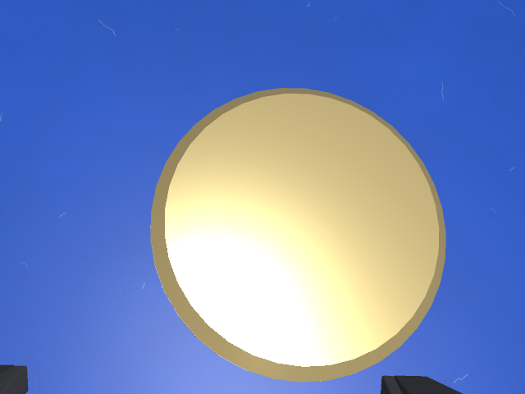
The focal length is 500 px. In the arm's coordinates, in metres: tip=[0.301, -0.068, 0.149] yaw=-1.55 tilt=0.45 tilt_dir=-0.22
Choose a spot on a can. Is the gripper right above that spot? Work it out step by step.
Can: pixel (298, 235)
Where the gripper would land: (201, 368)
Gap right in the image ≈ 0.025 m
Gap up in the image ≈ 0.036 m
Image right, in the arm's axes = (cos(yaw), sin(yaw)) = (cos(-1.55), sin(-1.55)) = (0.021, -1.000)
Image up, in the arm's axes = (-sin(yaw), cos(yaw)) = (1.000, 0.021)
Move = gap right × image right + gap up × image up = 0.025 × (0.021, -1.000) + 0.036 × (1.000, 0.021) = (0.037, -0.024) m
Goal = tip + move = (0.301, -0.068) + (0.037, -0.024) = (0.338, -0.092) m
Distance to move = √(0.037² + (-0.024)²) = 0.044 m
Lined up (within 0.02 m)? 0.044 ≥ 0.02, so no
